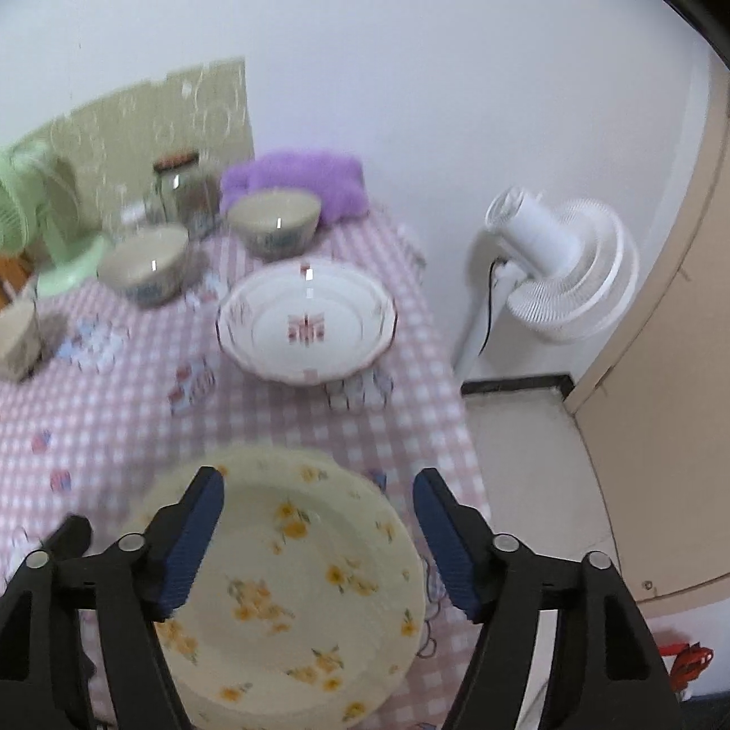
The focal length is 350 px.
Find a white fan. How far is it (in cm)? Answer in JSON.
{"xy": [567, 279], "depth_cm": 43.0}
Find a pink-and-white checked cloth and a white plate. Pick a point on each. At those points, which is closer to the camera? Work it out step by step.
Pink-and-white checked cloth: at (134, 393), depth ~ 32.3 cm
White plate: at (309, 320), depth ~ 36.1 cm
Depths: 32.3 < 36.1
Answer: pink-and-white checked cloth
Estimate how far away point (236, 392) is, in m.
0.318
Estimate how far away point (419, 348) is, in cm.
33.9
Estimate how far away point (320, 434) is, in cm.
28.9
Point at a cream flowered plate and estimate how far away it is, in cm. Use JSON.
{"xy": [296, 627], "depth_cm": 18.7}
